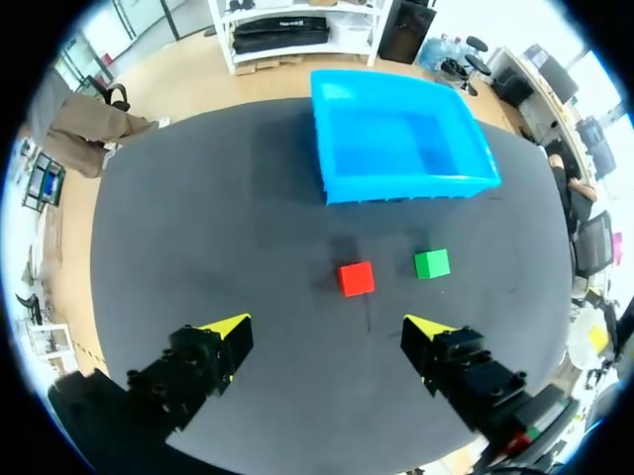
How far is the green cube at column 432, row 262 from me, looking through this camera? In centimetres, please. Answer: Its depth is about 20.7 cm.
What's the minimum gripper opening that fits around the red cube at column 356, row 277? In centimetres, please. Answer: Something like 3.3 cm.
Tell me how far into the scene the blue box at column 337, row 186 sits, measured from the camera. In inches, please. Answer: About 6.9 in.
